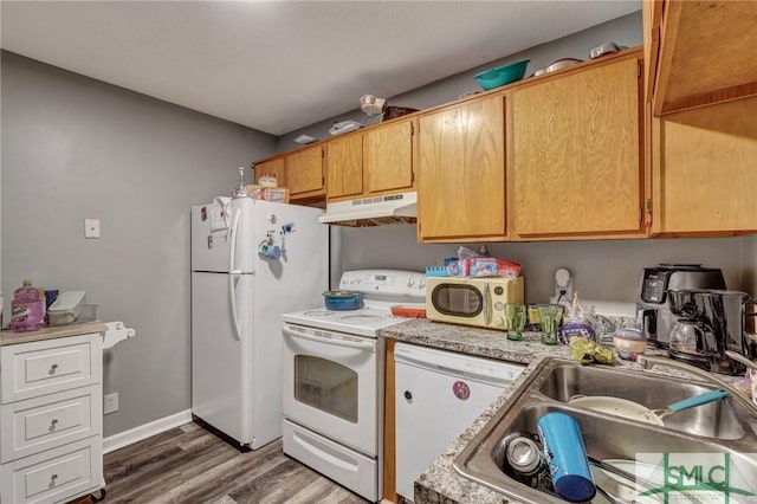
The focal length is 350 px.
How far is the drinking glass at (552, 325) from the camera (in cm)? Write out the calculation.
Opposite edges: (551, 304), (551, 345)
Actual size ≈ 17.2 cm
Apparent size = 345 - 304 = 41 px
Distance from the camera = focal length × actual size / apparent size = 350 × 17.2 / 41 = 146.8 cm
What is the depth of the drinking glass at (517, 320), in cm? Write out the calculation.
Opposite edges: (516, 303), (516, 341)
Actual size ≈ 16.9 cm
Apparent size = 341 - 303 = 38 px
Distance from the camera = focal length × actual size / apparent size = 350 × 16.9 / 38 = 155.7 cm
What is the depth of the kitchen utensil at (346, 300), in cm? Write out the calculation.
Opposite edges: (323, 300), (363, 300)
Actual size ≈ 25.9 cm
Apparent size = 363 - 323 = 40 px
Distance from the camera = focal length × actual size / apparent size = 350 × 25.9 / 40 = 226.6 cm
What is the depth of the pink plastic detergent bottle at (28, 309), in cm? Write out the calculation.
Opposite edges: (28, 280), (28, 331)
Actual size ≈ 25.1 cm
Apparent size = 331 - 280 = 51 px
Distance from the camera = focal length × actual size / apparent size = 350 × 25.1 / 51 = 172.3 cm
